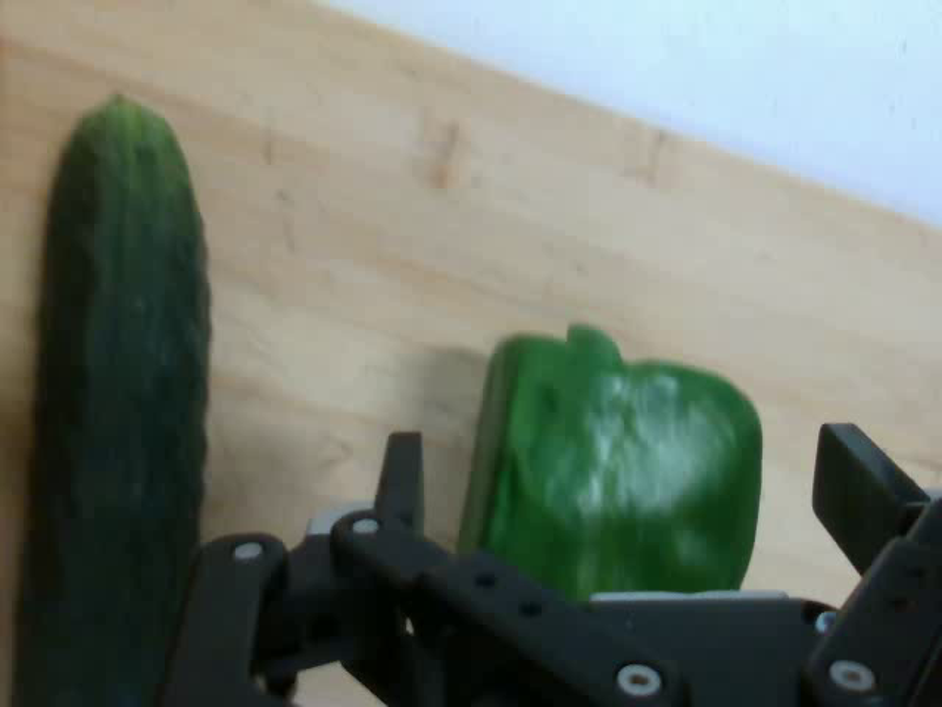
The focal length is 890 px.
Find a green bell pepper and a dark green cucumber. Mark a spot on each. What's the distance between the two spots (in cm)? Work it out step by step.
Green bell pepper: pixel (618, 473), depth ≈ 18.7 cm
Dark green cucumber: pixel (119, 398), depth ≈ 20.9 cm
Gap in the image plane ≈ 11.4 cm
Depth gap = 20.9 - 18.7 = 2.2 cm
Total distance = sqrt(gap in the image plane^2 + depth gap^2) = sqrt(11.4^2 + 2.2^2) = 11.6 cm
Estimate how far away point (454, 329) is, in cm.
26.1
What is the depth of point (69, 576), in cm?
20.4
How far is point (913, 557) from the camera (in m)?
0.115
